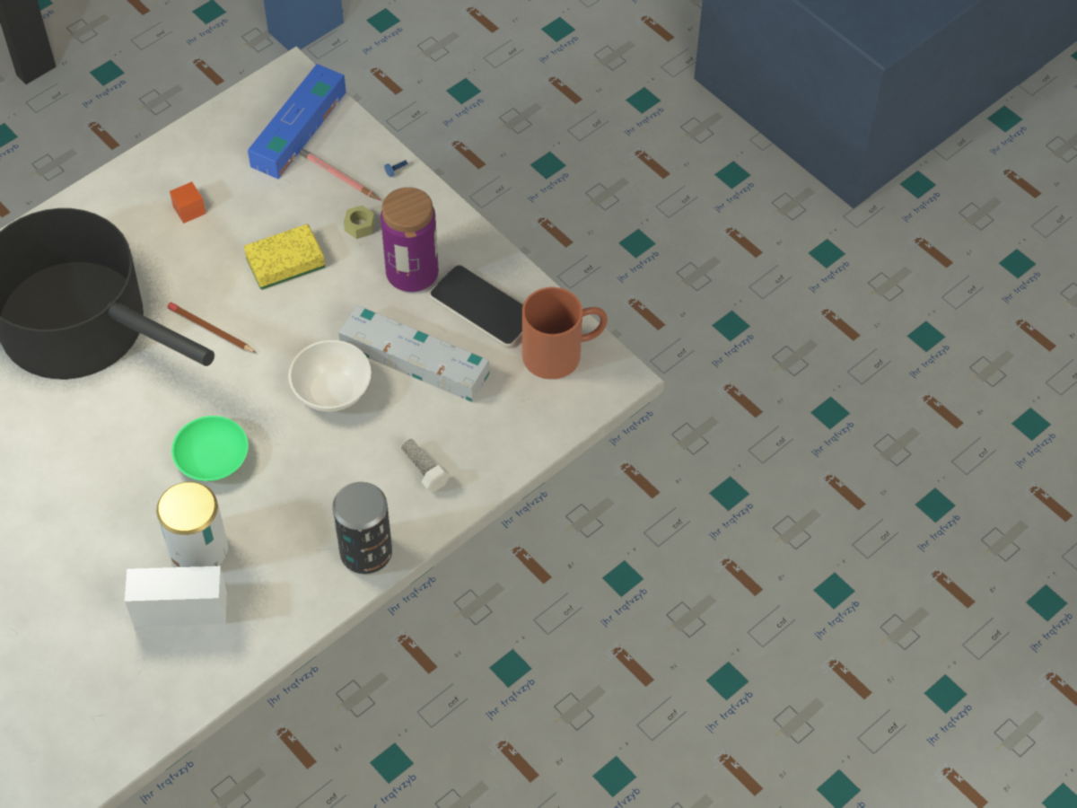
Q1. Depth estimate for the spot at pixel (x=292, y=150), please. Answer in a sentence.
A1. From the viewpoint of this photo, the spot at pixel (x=292, y=150) is 2.84 metres away.

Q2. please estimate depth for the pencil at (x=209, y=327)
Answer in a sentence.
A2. From where the picture was taken, the pencil at (x=209, y=327) is about 2.68 metres away.

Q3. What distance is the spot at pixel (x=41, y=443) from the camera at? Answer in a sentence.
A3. The spot at pixel (x=41, y=443) lies at roughly 2.59 metres from the camera.

